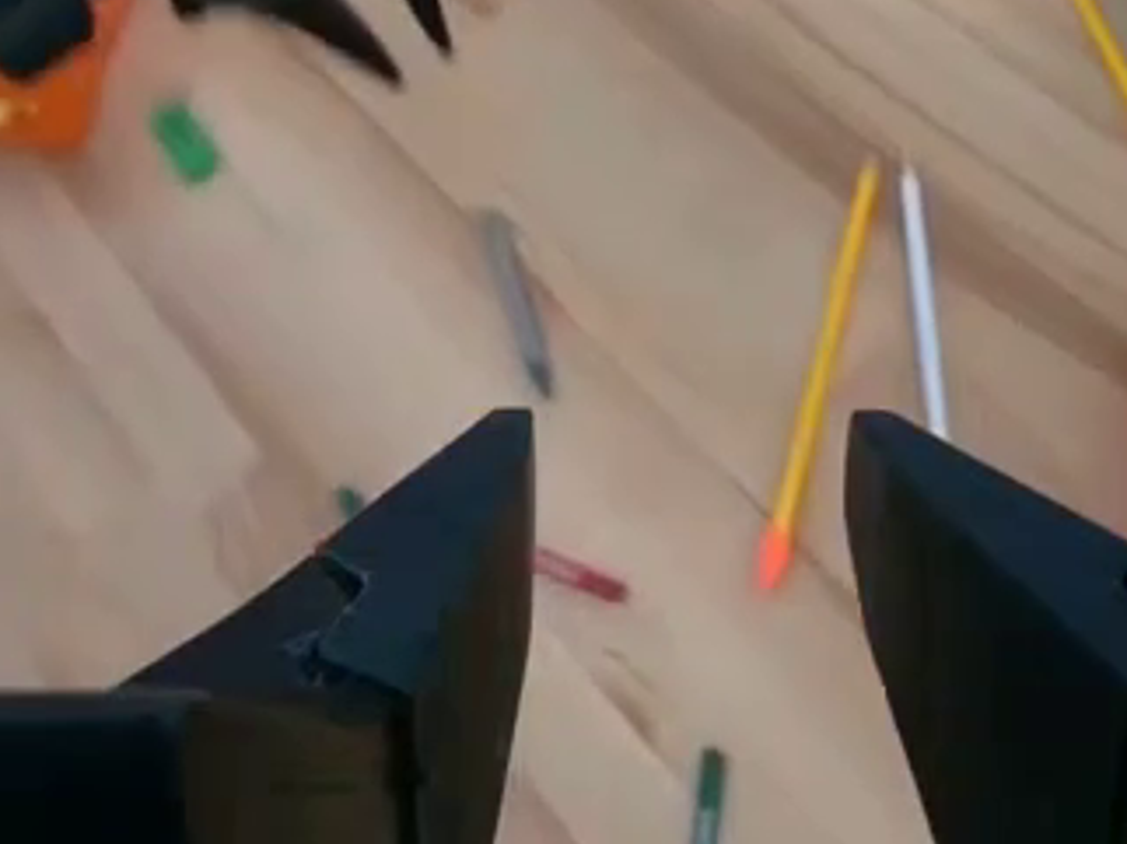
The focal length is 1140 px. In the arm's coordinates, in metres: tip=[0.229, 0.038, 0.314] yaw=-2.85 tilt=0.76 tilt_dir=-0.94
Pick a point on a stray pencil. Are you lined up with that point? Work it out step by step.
Stray pencil: pixel (502, 239)
Going straight down, the gripper lands at: (910, 612)
Error right in the picture ≈ -0.160 m
Error up in the picture ≈ 0.160 m
Picture right, in the arm's axes = (cos(yaw), sin(yaw)) = (cos(-2.85), sin(-2.85)) = (-0.958, -0.287)
Picture up, in the arm's axes = (-sin(yaw), cos(yaw)) = (0.287, -0.958)
Move = error right · picture right + error up · picture up = -0.160 · (-0.958, -0.287) + 0.160 · (0.287, -0.958) = (0.199, -0.107) m
Goal = tip + move = (0.229, 0.038) + (0.199, -0.107) = (0.428, -0.069) m
Distance to move = √(0.199² + (-0.107)²) = 0.226 m
Lined up (within 0.02 m)? 0.226 ≥ 0.02, so no
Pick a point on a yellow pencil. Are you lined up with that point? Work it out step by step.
Yellow pencil: pixel (782, 530)
Going straight down, the gripper lands at: (910, 612)
Error right in the picture ≈ -0.043 m
Error up in the picture ≈ 0.030 m
Picture right, in the arm's axes = (cos(yaw), sin(yaw)) = (cos(-2.85), sin(-2.85)) = (-0.958, -0.287)
Picture up, in the arm's axes = (-sin(yaw), cos(yaw)) = (0.287, -0.958)
Move = error right · picture right + error up · picture up = -0.043 · (-0.958, -0.287) + 0.030 · (0.287, -0.958) = (0.050, -0.016) m
Goal = tip + move = (0.229, 0.038) + (0.050, -0.016) = (0.279, 0.022) m
Distance to move = √(0.050² + (-0.016)²) = 0.052 m
Lined up (within 0.02 m)? 0.052 ≥ 0.02, so no
